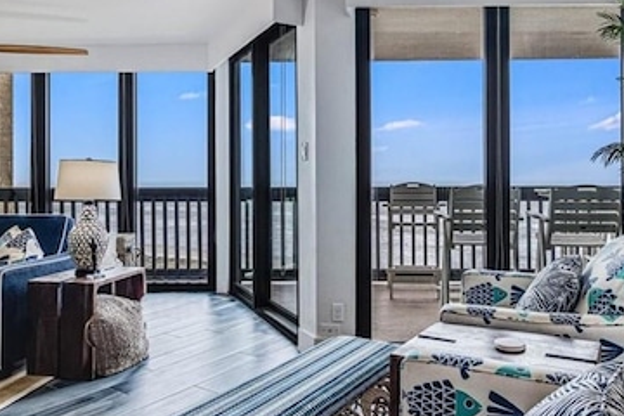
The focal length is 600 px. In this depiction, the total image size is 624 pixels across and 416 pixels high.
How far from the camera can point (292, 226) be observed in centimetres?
469

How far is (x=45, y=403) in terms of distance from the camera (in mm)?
3274

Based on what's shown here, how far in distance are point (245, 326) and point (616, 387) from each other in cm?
396

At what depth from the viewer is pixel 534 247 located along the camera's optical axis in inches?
154

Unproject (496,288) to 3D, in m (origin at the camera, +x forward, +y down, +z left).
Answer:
(2.96, 0.41, -0.94)

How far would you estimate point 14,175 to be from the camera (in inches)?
265

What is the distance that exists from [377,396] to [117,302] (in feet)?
7.62

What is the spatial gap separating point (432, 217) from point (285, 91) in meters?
1.60

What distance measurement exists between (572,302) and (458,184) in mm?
1484

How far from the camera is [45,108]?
656 centimetres

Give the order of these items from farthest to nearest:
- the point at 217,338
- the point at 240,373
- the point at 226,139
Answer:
the point at 226,139 → the point at 217,338 → the point at 240,373

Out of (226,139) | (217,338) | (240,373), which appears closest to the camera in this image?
(240,373)

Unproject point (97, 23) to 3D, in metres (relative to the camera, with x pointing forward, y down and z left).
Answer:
(5.50, -1.64, 1.87)

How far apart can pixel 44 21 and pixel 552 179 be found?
14.7 ft

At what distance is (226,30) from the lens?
549 cm

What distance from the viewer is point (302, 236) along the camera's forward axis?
4181mm

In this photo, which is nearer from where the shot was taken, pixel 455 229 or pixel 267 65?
pixel 455 229

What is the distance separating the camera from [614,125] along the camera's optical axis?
363 centimetres

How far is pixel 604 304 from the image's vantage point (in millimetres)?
2415

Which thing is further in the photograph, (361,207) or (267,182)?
(267,182)

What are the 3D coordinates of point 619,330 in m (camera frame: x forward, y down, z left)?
(2.21, 0.47, -1.19)

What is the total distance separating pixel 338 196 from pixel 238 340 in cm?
132

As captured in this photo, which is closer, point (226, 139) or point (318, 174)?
point (318, 174)
